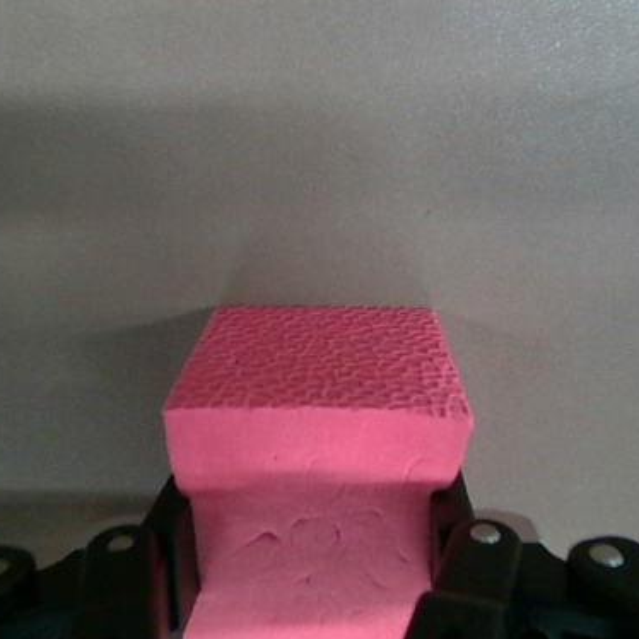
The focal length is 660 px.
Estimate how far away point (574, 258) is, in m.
0.182
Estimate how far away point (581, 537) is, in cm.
20.2
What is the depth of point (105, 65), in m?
0.167
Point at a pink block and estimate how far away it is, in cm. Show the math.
Position in the image: (318, 421)
Endpoints: (175, 474), (455, 474)
Size in pixels = 455 - 175 = 280 px
Actual size ≈ 5.3 cm
Distance from the camera = focal length · actual size / size in pixels = 660 · 5.3 / 280 = 12.5 cm
